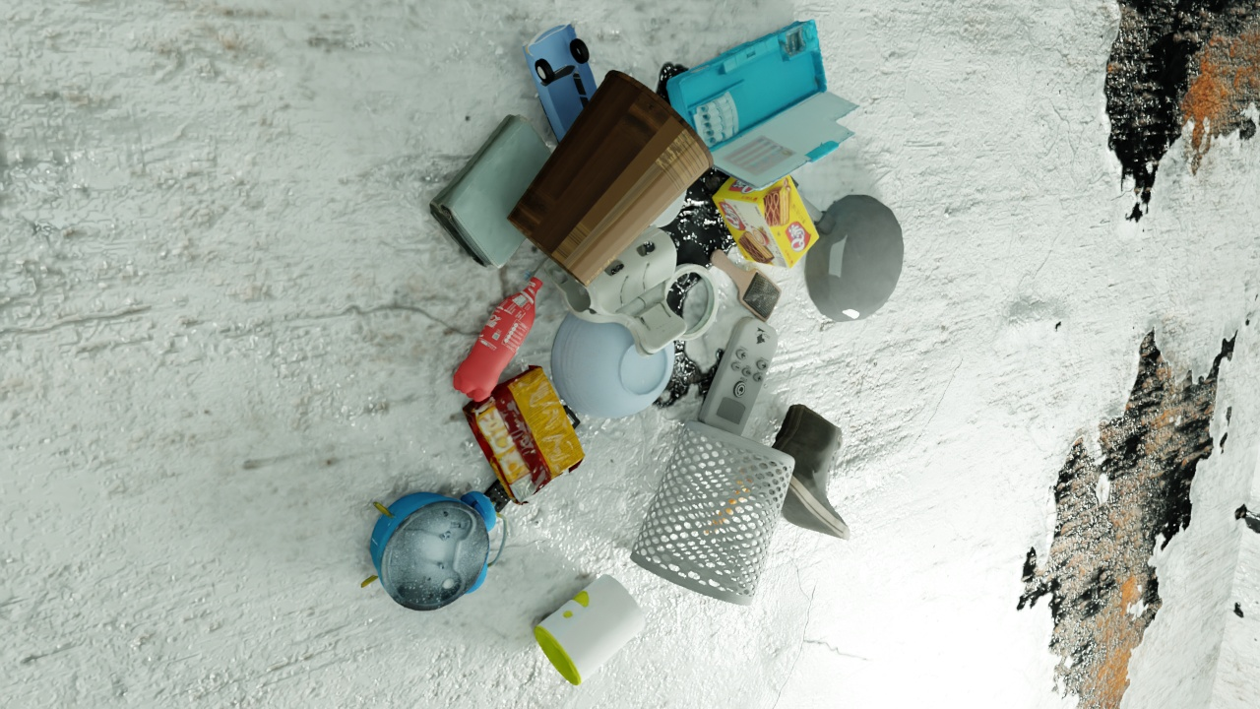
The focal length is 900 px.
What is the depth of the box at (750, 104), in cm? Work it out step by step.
Edge pixels: (667, 100), (816, 26)
Actual span across the line of sight ~ 19.4 cm
Apparent span = sqrt((816 - 667)**2 + (100 - 26)**2) = 166 px
Depth = focal length * actual span / apparent span = 900 * 19.4 / 166 = 105.2 cm
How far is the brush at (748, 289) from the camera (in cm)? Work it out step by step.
Edge pixels: (712, 253), (774, 309)
Actual span across the line of sight ~ 10.5 cm
Apparent span = sqrt((774 - 712)**2 + (309 - 253)**2) = 84 px
Depth = focal length * actual span / apparent span = 900 * 10.5 / 84 = 112.5 cm
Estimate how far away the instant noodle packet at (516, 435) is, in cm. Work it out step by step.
Edge pixels: (496, 385), (554, 478)
Actual span across the line of sight ~ 11.8 cm
Apparent span = sqrt((554 - 496)**2 + (478 - 385)**2) = 110 px
Depth = focal length * actual span / apparent span = 900 * 11.8 / 110 = 96.5 cm
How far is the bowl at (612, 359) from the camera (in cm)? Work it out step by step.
Edge pixels: (550, 366), (673, 366)
Actual span across the line of sight ~ 13.8 cm
Apparent span = 673 - 550 = 123 px
Depth = focal length * actual span / apparent span = 900 * 13.8 / 123 = 101.0 cm
